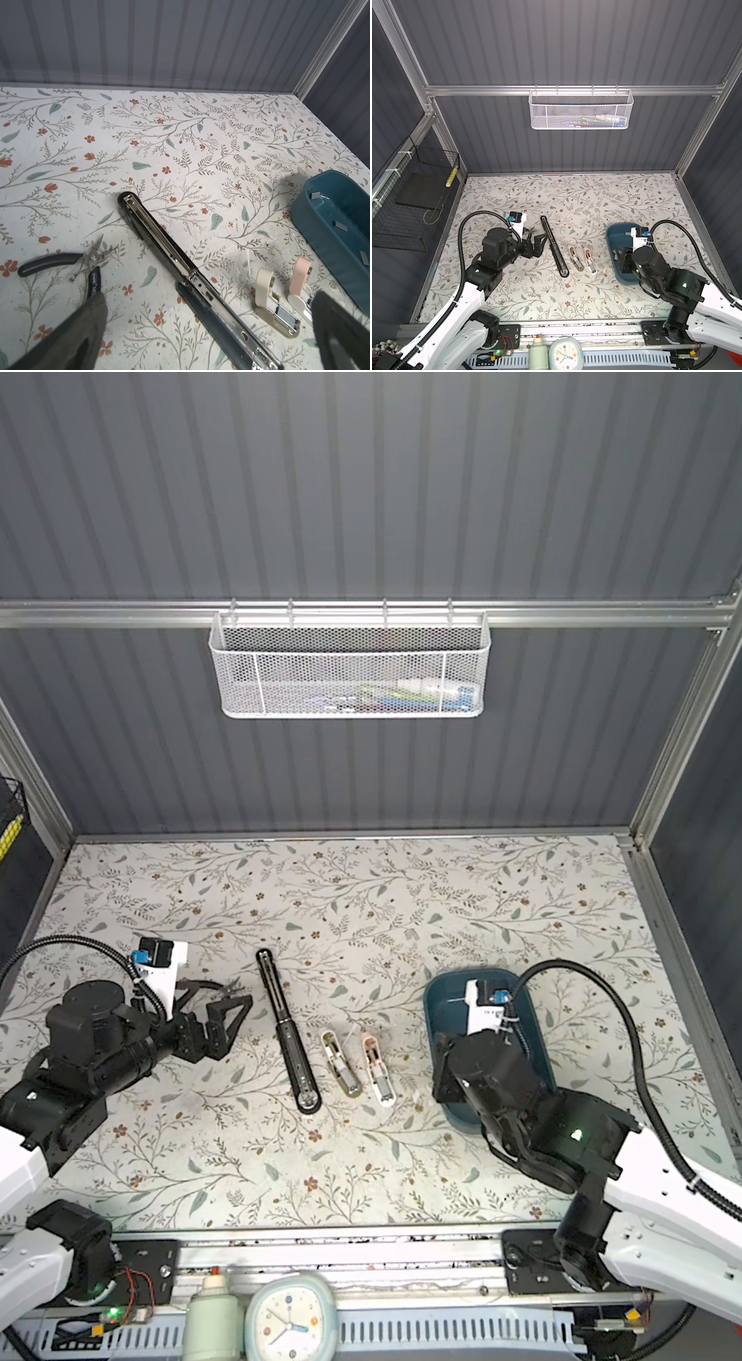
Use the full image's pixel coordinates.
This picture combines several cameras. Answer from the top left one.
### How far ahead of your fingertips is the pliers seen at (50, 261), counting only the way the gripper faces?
116 mm

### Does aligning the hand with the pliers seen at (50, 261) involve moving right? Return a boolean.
false

